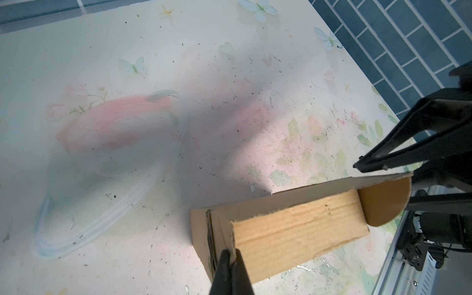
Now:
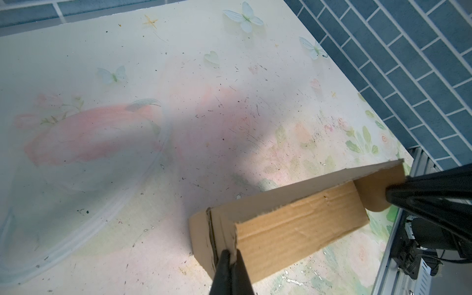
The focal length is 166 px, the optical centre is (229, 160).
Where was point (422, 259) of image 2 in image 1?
[428, 253]
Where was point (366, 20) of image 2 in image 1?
[384, 9]
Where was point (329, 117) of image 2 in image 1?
[341, 111]
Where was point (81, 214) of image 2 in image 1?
[109, 198]
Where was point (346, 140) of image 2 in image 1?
[358, 133]
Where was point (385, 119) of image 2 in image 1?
[398, 113]
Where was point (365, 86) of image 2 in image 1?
[380, 78]
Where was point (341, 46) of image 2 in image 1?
[356, 37]
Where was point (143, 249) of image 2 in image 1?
[165, 231]
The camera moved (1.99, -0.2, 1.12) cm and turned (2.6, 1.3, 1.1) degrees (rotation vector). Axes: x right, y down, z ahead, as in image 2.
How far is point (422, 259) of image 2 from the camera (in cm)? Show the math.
In image 1: (428, 253)
Lens distortion: small, but non-square pixels can throw off triangulation
Depth ≈ 40.0 cm
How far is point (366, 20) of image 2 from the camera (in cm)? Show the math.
In image 1: (384, 9)
Lens distortion: small, but non-square pixels can throw off triangulation
Depth ≈ 49.3 cm
